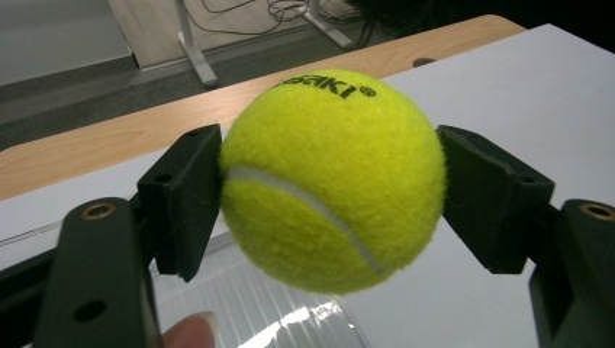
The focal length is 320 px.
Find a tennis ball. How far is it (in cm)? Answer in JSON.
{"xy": [331, 155], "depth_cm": 7.7}
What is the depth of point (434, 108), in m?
0.371
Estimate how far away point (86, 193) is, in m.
0.278
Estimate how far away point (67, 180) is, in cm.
28.8
